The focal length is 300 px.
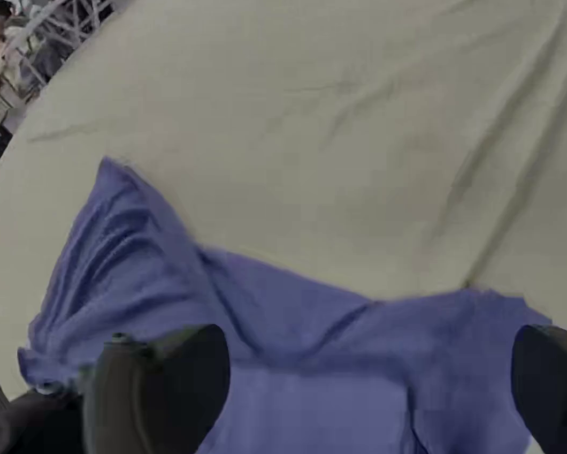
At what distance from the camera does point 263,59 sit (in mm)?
418

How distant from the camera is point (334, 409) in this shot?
19.1cm

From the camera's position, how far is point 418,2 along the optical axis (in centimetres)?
37.6

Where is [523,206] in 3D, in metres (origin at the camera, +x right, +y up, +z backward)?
(0.204, 0.013, -0.204)

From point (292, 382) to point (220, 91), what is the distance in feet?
1.255

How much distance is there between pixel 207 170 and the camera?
35.0 centimetres

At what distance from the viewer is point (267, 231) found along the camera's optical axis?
287 millimetres

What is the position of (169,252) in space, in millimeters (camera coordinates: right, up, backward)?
(-119, -28, -308)

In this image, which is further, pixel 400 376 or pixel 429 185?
pixel 429 185

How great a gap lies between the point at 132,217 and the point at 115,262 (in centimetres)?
5.8

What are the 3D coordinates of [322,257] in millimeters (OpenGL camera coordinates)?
(32, -26, -257)

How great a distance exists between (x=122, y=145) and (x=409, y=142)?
43.1 centimetres

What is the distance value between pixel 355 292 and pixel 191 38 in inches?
23.62

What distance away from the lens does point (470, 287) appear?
0.199 meters

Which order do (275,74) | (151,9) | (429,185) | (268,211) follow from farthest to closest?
(151,9)
(275,74)
(268,211)
(429,185)

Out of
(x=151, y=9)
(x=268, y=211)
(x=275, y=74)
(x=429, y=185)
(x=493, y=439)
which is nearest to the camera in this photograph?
(x=493, y=439)

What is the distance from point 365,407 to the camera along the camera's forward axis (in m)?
0.183

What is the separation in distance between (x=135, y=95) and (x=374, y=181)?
0.495 meters

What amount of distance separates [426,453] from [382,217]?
0.195m

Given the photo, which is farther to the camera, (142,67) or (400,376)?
(142,67)

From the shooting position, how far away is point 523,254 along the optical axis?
19.1cm

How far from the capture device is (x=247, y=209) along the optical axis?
1.005ft

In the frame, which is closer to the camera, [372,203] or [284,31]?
[372,203]
